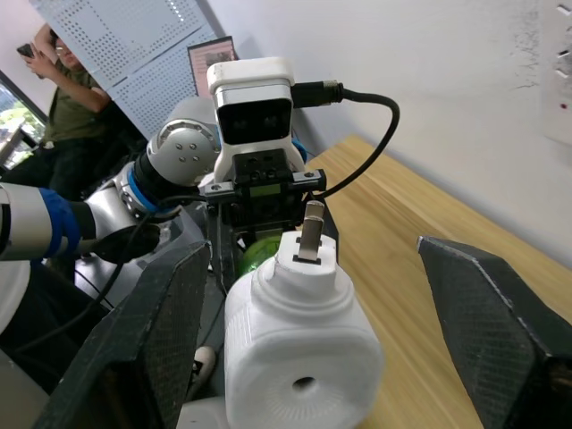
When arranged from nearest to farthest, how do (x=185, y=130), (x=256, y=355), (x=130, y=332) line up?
1. (x=130, y=332)
2. (x=256, y=355)
3. (x=185, y=130)

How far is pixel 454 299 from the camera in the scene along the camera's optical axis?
85 millimetres

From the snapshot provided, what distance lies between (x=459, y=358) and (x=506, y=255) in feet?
1.301

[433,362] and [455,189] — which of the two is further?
[455,189]

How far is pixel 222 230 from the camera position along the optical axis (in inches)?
8.51

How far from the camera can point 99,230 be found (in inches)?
13.35

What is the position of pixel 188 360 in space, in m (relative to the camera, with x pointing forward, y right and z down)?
(0.083, -0.023, 0.035)

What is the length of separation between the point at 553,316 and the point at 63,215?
354mm

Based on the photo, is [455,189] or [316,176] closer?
[316,176]

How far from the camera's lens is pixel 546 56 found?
23.8 centimetres

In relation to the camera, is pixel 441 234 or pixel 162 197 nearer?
pixel 162 197

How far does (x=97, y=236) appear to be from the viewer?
1.114 feet

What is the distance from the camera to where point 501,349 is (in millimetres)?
66

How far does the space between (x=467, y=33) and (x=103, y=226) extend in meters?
0.405

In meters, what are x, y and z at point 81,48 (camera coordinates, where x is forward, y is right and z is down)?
(1.190, -0.702, -0.568)

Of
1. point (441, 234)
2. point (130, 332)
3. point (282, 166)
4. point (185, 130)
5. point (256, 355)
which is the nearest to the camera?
point (130, 332)

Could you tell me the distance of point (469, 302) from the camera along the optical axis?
0.253 feet

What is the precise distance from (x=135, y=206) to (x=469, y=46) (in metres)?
0.371

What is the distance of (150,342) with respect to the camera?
0.202ft

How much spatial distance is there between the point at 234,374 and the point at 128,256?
291 mm

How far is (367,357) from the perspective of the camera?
0.112 meters

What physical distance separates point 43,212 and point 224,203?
0.192 meters

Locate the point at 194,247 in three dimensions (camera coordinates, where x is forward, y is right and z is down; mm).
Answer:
(96, -25, 10)
